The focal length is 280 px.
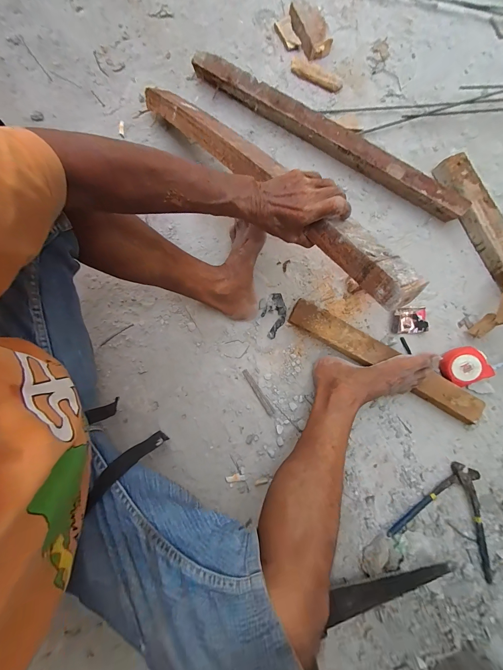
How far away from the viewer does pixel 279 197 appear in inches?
14.64

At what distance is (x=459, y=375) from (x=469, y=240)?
0.342 metres

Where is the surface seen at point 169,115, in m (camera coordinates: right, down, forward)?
(-0.169, -0.454, 0.583)

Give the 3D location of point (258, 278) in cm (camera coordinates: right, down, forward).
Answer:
(1.5, -12.3, 61.8)

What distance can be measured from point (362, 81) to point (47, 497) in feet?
3.471

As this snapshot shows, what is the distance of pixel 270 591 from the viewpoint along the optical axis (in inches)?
11.89

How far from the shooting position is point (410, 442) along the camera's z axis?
590mm

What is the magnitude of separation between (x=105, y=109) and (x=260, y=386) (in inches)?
29.90

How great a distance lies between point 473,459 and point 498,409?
12.7 centimetres

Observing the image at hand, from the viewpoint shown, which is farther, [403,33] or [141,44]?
[403,33]

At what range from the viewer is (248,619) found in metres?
0.283

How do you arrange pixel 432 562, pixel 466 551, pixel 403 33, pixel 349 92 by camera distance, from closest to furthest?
pixel 432 562
pixel 466 551
pixel 349 92
pixel 403 33

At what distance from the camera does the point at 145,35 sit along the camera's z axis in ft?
2.312

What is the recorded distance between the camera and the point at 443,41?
0.817 m

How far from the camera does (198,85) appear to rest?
0.704 m

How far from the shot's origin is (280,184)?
0.375m

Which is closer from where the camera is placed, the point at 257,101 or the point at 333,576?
the point at 333,576

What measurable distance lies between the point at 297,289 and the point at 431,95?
0.682m

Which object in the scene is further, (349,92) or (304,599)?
(349,92)

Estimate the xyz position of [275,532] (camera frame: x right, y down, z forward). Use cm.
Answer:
(3.0, 24.9, 35.6)

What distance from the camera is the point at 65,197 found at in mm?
292

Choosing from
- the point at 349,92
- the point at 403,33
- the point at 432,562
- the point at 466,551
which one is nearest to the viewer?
the point at 432,562

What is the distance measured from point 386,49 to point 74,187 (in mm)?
979
